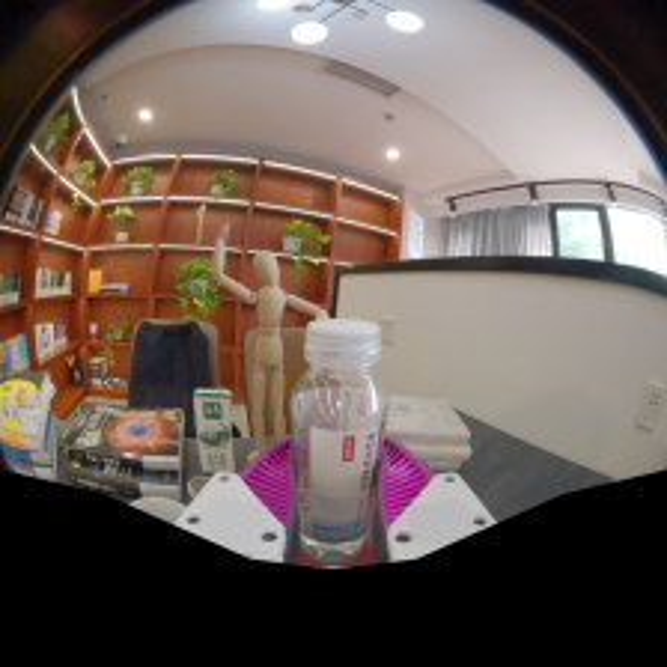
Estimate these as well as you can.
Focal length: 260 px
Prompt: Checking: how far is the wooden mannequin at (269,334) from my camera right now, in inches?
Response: about 13 inches

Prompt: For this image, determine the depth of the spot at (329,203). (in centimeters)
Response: about 240 centimeters

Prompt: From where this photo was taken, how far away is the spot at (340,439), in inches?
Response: about 4 inches

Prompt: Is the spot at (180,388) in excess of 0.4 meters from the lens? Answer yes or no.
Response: yes

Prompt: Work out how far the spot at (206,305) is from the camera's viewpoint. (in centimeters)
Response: about 188 centimeters

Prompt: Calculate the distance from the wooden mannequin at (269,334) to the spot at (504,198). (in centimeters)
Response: about 276 centimeters

